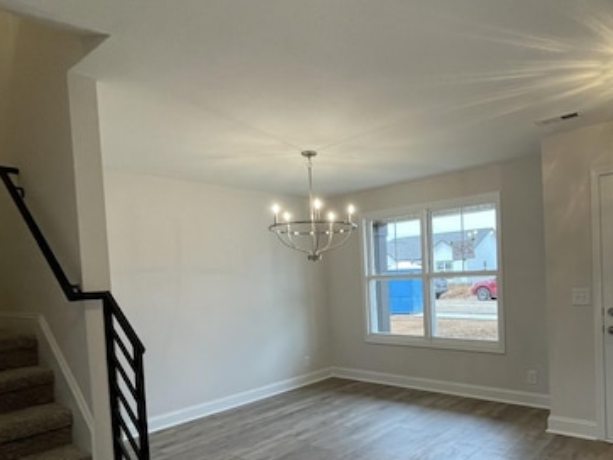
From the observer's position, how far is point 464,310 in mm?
4436

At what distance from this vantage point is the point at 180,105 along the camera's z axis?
2.89 m

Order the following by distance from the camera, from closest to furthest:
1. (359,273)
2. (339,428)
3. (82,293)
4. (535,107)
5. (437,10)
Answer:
(437,10) → (82,293) → (535,107) → (339,428) → (359,273)

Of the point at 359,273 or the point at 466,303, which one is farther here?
the point at 359,273

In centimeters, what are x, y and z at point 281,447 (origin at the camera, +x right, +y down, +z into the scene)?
(-18, 178, 333)

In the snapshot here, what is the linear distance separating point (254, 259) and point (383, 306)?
1676mm

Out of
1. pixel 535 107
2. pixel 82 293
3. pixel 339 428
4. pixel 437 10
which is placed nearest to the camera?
pixel 437 10

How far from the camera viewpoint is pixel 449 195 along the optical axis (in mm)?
4570

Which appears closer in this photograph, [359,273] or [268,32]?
[268,32]

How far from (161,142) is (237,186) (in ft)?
4.91

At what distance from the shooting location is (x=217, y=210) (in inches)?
193

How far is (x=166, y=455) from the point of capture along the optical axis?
3.39 m

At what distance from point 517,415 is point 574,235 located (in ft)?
5.74

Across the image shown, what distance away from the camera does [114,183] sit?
14.0 ft

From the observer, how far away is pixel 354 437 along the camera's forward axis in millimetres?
3386

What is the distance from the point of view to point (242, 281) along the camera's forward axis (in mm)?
4975

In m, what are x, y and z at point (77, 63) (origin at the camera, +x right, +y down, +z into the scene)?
(-1.04, -0.75, 2.40)

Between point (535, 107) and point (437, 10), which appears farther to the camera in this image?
point (535, 107)

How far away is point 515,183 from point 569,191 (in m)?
0.96

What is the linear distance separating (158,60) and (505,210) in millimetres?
3262

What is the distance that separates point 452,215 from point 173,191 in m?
2.90

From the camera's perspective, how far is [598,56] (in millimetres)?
2078

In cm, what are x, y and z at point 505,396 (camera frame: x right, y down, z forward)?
(205, 172, 390)
